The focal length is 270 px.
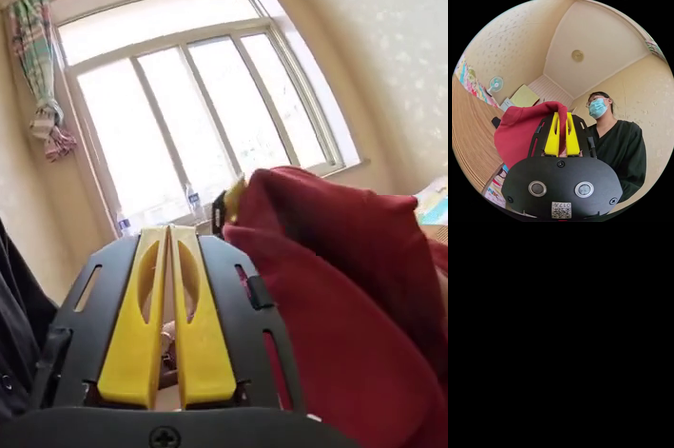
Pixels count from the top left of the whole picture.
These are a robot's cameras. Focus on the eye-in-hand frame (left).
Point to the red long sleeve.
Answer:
(374, 357)

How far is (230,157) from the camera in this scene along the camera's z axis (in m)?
2.047

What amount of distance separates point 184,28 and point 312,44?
3.638 feet

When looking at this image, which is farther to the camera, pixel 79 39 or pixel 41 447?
pixel 79 39

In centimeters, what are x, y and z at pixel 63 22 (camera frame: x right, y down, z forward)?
(-132.2, -185.2, 168.8)

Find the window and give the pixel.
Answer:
(201, 103)

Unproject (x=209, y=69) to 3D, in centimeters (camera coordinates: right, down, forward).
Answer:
(-7.1, -130.4, 204.9)

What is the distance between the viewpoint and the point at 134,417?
0.044m

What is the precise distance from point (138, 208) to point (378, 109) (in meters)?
2.134

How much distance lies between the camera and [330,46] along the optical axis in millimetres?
1993

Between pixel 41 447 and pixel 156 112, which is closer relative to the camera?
pixel 41 447

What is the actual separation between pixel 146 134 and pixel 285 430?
212.2cm

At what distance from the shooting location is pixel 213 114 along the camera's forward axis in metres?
2.035

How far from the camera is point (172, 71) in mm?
1983

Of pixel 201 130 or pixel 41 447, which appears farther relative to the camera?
pixel 201 130

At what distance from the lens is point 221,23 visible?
2.069 m

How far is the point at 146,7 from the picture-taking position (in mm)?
1912

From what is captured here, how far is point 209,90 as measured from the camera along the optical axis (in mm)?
2042

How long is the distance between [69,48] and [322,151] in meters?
2.375
